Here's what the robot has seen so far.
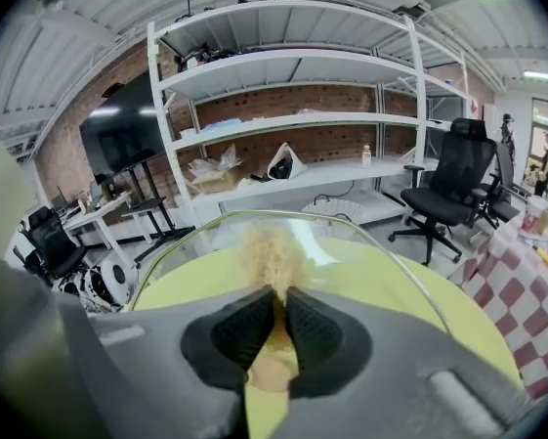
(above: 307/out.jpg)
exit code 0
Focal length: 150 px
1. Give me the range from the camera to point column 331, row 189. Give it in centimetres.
166 centimeters
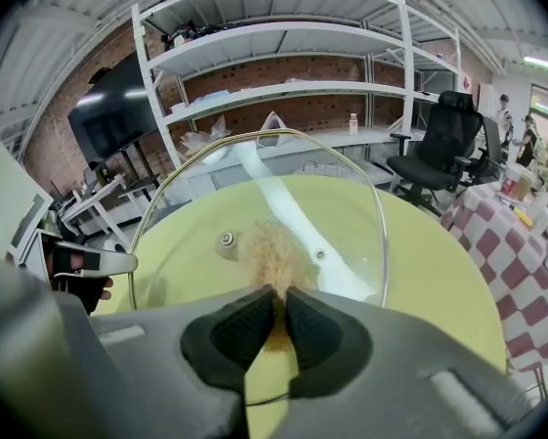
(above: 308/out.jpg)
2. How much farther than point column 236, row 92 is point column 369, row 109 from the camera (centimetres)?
58 centimeters
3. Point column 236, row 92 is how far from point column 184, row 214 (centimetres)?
88 centimeters
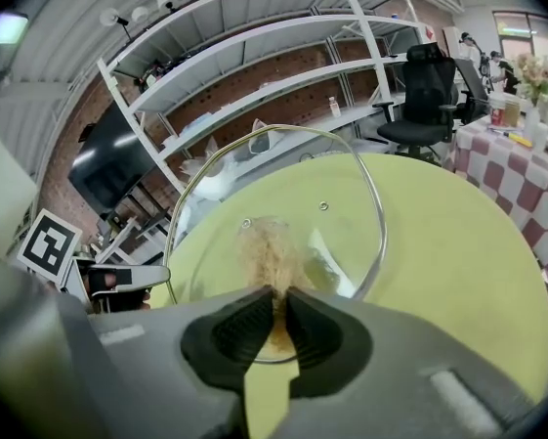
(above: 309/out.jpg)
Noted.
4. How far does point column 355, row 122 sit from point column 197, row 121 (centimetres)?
185 centimeters
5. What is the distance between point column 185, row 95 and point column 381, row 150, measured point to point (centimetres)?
208 centimeters
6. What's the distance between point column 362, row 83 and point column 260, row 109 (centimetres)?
145 centimeters
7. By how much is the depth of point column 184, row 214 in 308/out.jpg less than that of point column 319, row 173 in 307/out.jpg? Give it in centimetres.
79 centimeters
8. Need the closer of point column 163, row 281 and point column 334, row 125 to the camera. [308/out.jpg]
Point column 163, row 281
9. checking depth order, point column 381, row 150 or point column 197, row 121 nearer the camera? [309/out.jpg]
Point column 197, row 121
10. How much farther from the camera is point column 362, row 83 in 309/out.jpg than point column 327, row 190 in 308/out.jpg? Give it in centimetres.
103 centimeters
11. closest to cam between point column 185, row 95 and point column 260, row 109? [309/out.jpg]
Point column 185, row 95
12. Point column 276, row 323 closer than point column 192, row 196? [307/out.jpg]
Yes
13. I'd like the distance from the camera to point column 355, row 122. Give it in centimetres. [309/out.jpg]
155 centimeters
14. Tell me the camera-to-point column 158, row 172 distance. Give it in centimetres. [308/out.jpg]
155 centimeters
